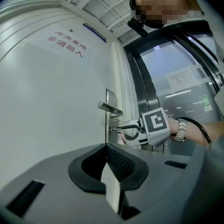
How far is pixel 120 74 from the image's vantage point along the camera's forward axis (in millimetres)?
416

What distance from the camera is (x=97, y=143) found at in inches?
8.67

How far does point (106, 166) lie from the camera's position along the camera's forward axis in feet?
0.72

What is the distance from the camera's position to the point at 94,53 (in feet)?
0.97

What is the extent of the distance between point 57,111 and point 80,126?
0.08 metres

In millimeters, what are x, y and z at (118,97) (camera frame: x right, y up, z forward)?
(36, 80, 370)

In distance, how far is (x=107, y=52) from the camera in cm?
41.4

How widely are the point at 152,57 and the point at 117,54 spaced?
56.1 cm

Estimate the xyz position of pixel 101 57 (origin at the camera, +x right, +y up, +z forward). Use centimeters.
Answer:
(-5.9, 33.4, 33.7)

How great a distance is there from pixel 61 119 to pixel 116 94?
0.30 metres

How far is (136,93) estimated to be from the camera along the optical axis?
24.39 inches

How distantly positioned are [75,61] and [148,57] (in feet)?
3.26

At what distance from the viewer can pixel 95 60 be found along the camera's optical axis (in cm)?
29.0

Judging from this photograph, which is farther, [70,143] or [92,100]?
[92,100]

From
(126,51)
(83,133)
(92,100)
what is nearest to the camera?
(83,133)

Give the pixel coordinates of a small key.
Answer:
[115,129]

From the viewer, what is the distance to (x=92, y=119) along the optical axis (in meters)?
0.22

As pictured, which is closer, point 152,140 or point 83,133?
point 152,140
